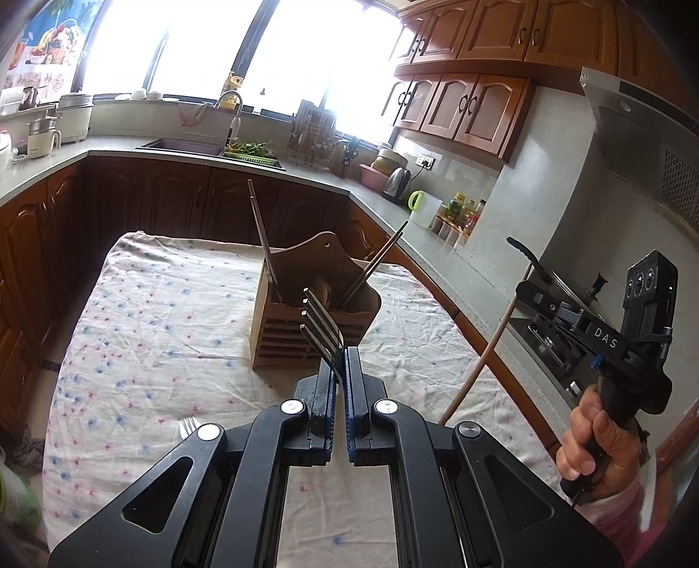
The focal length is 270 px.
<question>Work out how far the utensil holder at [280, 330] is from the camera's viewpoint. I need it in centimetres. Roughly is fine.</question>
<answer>32</answer>
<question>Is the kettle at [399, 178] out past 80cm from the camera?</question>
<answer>Yes</answer>
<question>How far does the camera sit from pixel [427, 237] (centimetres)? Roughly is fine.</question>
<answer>112</answer>
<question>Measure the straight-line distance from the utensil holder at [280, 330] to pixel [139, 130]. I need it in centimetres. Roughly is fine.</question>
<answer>186</answer>
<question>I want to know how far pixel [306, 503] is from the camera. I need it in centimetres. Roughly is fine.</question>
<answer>22</answer>
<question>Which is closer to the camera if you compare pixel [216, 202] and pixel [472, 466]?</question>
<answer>pixel [472, 466]</answer>
